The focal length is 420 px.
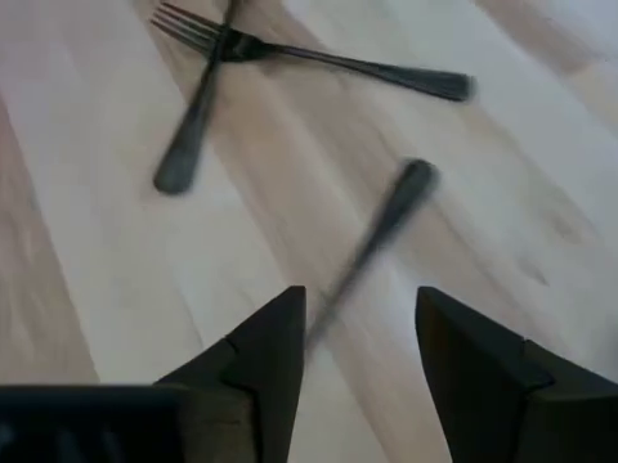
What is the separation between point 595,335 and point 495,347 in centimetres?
13.8

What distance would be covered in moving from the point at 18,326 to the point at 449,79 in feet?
0.802

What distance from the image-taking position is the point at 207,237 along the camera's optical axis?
0.646 feet

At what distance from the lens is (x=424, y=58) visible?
23.4 centimetres

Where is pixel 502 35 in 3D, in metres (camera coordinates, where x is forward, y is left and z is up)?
(0.239, -0.113, 0.115)

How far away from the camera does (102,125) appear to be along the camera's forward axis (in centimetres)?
22.5

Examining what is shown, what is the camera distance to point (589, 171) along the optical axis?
0.202m

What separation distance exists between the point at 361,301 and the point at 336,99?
11.1 cm

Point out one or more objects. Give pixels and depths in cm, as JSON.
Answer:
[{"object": "lone dark fork", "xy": [380, 232], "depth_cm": 19.4}]

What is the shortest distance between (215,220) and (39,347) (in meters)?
0.093

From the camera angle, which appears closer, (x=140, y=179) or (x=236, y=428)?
(x=236, y=428)

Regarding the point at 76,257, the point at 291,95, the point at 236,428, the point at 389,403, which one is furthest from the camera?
the point at 291,95

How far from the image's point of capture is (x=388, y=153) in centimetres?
21.1

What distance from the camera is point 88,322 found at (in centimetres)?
18.4

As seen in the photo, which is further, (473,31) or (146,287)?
(473,31)

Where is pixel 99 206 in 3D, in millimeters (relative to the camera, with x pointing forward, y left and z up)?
(206, 103, 12)

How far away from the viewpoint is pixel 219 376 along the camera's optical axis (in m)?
0.062

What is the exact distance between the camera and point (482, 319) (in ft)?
0.272
